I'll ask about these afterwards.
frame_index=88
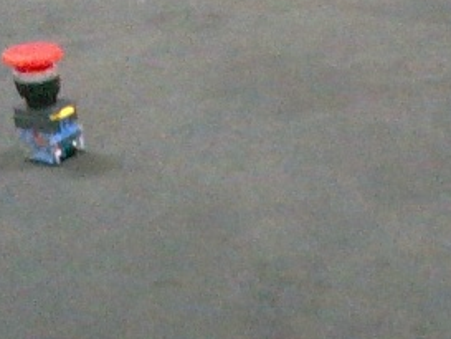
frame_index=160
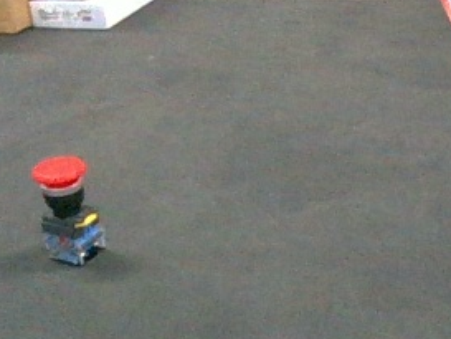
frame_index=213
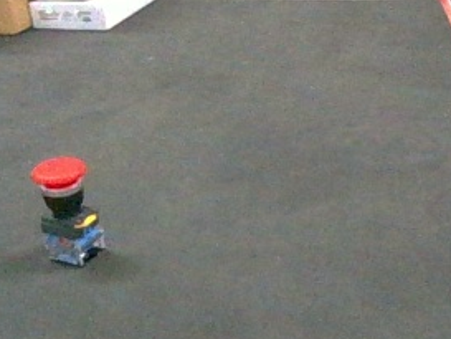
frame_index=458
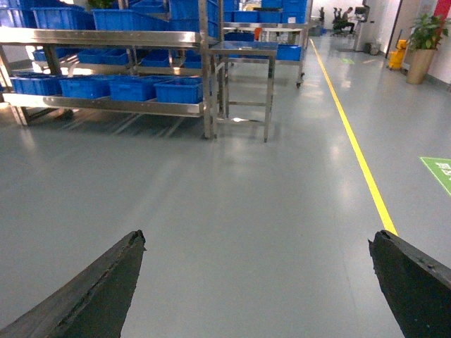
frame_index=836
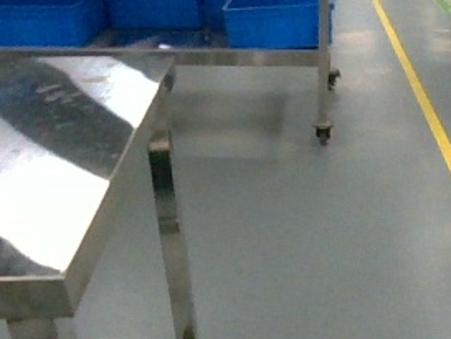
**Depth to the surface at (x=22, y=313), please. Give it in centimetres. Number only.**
54.3

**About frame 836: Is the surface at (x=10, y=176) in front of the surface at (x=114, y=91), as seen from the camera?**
Yes

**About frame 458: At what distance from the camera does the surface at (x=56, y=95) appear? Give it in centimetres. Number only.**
261.5

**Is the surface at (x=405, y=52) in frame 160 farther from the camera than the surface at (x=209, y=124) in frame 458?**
No

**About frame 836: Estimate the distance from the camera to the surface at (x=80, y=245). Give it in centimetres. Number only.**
57.0

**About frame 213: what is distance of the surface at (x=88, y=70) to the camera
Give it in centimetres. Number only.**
104.5

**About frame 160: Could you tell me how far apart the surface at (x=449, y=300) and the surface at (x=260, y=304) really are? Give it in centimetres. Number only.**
14.0

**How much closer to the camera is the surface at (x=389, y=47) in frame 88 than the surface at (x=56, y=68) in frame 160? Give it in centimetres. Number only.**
25.6

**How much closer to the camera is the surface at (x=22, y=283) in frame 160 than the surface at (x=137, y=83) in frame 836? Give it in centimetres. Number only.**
45.6

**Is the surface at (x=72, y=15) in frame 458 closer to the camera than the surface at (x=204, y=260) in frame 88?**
No

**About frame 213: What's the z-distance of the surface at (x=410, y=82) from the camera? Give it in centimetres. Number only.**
94.0

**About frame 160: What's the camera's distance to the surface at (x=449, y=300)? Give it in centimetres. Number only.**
46.5

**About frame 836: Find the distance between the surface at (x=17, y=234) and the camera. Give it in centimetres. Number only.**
59.6

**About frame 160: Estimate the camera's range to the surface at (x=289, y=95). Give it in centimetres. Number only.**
90.9

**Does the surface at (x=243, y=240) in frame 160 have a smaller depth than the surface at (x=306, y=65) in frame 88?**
Yes

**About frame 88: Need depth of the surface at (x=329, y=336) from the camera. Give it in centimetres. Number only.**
31.6

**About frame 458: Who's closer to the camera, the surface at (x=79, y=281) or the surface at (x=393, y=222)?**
surface at (x=79, y=281)

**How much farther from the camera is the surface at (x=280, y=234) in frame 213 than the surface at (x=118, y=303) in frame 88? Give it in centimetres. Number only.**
21.6

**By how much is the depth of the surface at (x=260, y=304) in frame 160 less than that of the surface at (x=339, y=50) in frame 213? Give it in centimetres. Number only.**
61.4

